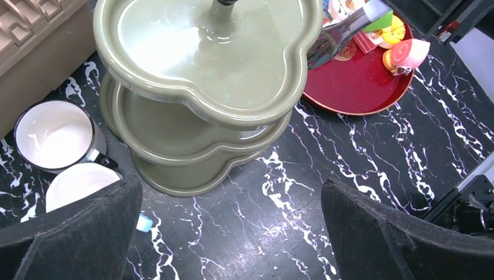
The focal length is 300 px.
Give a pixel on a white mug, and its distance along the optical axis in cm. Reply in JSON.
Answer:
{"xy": [56, 133], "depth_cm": 36.9}

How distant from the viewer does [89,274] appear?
0.093 meters

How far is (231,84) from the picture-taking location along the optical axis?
25.5cm

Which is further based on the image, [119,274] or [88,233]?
[119,274]

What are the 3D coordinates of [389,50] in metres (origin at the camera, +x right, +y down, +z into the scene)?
(0.281, -0.175, 0.605)

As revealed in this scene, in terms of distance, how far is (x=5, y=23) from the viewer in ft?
0.894

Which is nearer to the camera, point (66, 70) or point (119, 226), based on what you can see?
point (119, 226)

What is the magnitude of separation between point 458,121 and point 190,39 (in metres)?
0.611

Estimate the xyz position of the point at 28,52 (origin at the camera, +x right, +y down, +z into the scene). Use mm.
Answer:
(-247, -98, 329)

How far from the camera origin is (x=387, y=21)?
1.789 ft

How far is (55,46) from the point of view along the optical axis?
364 mm

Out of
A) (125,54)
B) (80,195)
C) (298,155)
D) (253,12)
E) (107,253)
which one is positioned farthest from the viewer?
(298,155)

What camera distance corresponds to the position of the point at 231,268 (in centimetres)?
45.6

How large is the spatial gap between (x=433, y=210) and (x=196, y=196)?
1.441 feet

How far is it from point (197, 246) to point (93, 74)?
313mm

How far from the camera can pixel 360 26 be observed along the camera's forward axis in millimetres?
347

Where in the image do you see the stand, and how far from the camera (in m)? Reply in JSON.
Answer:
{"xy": [210, 50], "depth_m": 0.258}

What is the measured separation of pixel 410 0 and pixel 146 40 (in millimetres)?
263

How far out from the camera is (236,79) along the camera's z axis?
0.845ft
